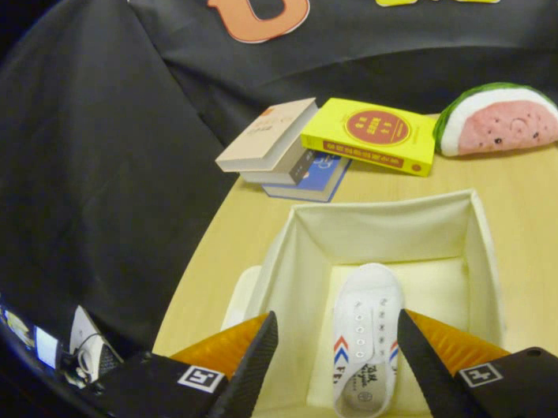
Can you measure the yellow book at column 373, row 134 to the watermelon plush at column 500, row 121? A rough figure will do. Answer: Looks like 26 cm.
Find the distance between pixel column 291, row 137 and pixel column 446, row 185. A rough figure will do. Answer: Best guess: 33 cm.
quick check: the watermelon plush at column 500, row 121 or pixel column 219, row 339 closer to cam? Answer: Pixel column 219, row 339 is in front.
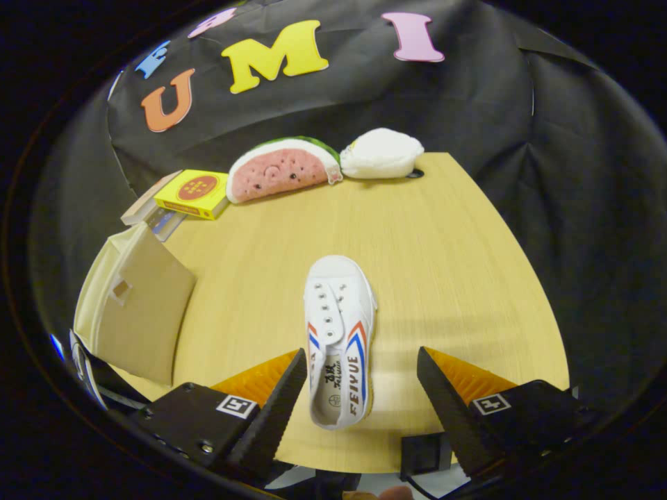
Can you measure the yellow box at column 193, row 194 to the white canvas shoe at column 338, row 339? A rough figure will do. Answer: Looks like 61 cm.
Find the distance between the wooden counter at column 457, row 278 and the watermelon-slice plush at column 281, row 171. A rough figure will do. Answer: Best guess: 43 cm.
quick check: pixel column 542, row 340 or the yellow box at column 193, row 194 closer to cam? Answer: Pixel column 542, row 340 is in front.
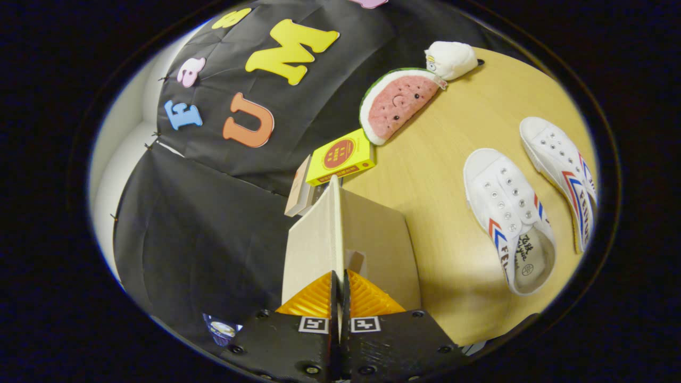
Can you measure the watermelon plush at column 396, row 103 to pixel column 420, row 157? A rough figure will do. Answer: Looks like 18 cm.
Find the distance between pixel column 273, row 227 and pixel column 247, row 213. A rough figure will do. Answer: Best guess: 20 cm.
quick check: pixel column 273, row 227 or the watermelon plush at column 396, row 103 closer to cam? Answer: The watermelon plush at column 396, row 103 is in front.
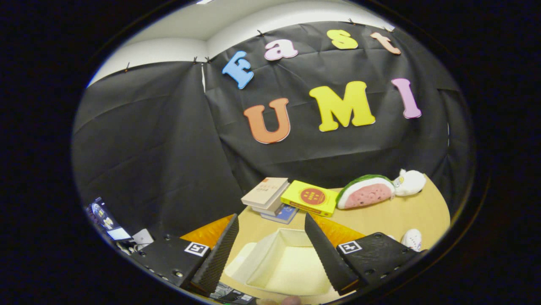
Can you measure the watermelon-slice toy at column 365, row 191 to the yellow book at column 311, row 198? A rough figure will do. Answer: Looks like 27 cm.
Find the distance between pixel column 190, row 72 and pixel column 274, row 213. A rough figure will do. Answer: Best guess: 138 cm.
quick check: the yellow book at column 311, row 198 or pixel column 295, row 84 closer to cam? Answer: The yellow book at column 311, row 198 is in front.
